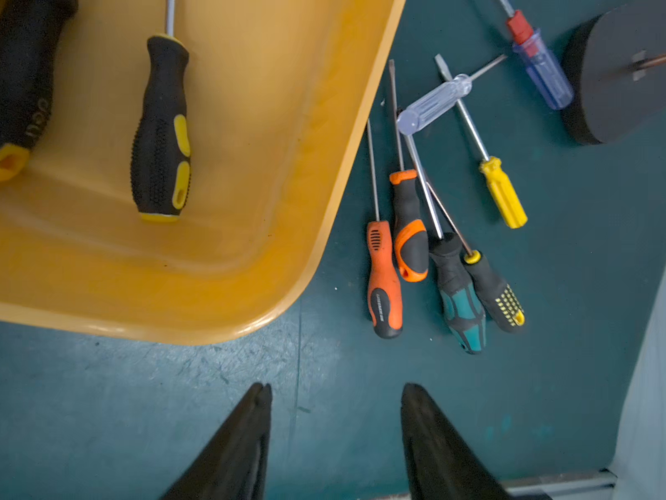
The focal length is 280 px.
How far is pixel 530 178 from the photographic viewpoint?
0.889 feet

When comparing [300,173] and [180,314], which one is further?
[300,173]

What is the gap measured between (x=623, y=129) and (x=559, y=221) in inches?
4.32

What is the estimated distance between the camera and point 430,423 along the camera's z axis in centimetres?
7.6

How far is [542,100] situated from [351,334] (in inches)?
10.84

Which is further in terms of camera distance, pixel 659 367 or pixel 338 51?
pixel 659 367

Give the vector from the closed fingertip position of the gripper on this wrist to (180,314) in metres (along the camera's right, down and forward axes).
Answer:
(-0.071, -0.021, 0.033)

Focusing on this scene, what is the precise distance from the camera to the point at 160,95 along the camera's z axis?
13.7 centimetres

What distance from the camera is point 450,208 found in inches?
9.35

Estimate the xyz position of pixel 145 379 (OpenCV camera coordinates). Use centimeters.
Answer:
(-11.1, 7.2, 17.0)

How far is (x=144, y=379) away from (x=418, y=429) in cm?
16.4

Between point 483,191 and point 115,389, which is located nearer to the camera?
point 115,389

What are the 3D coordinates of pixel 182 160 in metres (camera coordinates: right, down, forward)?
(-0.075, -0.042, 0.141)

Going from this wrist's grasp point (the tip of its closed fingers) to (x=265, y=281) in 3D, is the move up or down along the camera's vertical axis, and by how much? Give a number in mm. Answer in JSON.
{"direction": "up", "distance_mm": 32}

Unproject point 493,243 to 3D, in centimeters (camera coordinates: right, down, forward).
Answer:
(15.4, -0.6, 26.4)

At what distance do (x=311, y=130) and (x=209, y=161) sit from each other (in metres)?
0.062

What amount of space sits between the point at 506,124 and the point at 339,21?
0.574ft

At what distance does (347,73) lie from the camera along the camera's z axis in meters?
0.147

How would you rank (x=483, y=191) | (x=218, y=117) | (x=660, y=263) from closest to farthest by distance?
(x=218, y=117)
(x=483, y=191)
(x=660, y=263)

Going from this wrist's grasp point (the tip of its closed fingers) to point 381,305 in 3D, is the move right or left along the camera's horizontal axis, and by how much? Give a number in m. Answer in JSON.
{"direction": "right", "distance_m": 0.034}

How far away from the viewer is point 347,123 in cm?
13.3

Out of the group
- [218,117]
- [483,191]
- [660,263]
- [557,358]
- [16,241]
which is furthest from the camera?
[660,263]

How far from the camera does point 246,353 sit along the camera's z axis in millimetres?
190

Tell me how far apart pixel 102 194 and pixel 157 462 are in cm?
15.5

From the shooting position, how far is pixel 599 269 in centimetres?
34.5

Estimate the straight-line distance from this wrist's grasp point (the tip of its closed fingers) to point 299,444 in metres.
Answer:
0.151

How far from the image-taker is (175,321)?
0.123 metres
